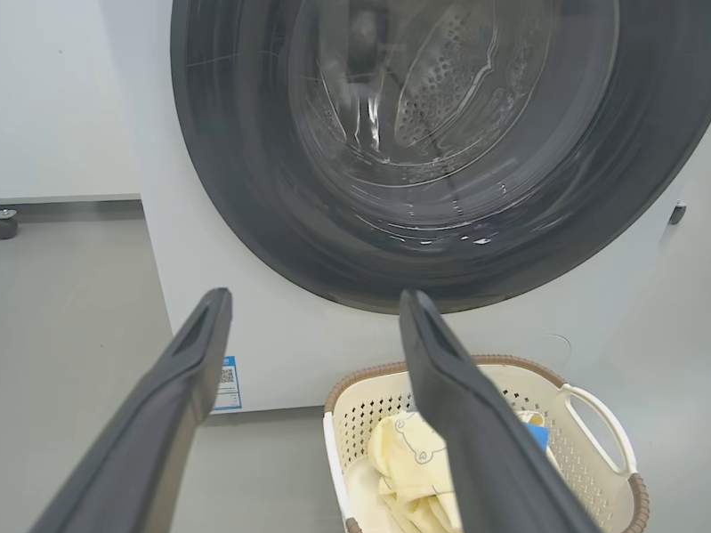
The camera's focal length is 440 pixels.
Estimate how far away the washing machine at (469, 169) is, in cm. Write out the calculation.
Actual size ≈ 50.7 cm
Endpoints: (141, 169), (681, 169)
Size in pixels = 681 − 141 = 540 px
Depth = focal length × actual size / size in pixels = 440 × 50.7 / 540 = 41.3 cm
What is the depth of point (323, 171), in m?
0.439
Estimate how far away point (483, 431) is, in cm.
6.8
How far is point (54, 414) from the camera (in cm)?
64.2
